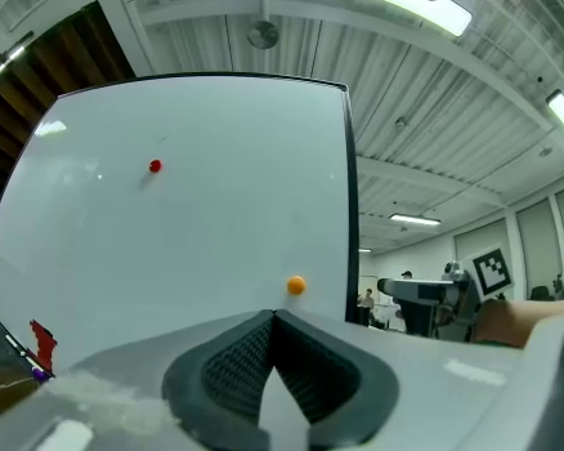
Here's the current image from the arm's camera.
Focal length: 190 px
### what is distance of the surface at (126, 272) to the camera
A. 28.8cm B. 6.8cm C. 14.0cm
A.

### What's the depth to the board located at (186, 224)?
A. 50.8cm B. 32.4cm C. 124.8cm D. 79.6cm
B.

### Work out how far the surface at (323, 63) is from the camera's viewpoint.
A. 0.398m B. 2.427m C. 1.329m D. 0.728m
C.

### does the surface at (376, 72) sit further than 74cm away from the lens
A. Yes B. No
A.

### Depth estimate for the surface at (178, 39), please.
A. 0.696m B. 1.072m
B.

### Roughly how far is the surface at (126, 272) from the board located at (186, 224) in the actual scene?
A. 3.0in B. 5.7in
B.

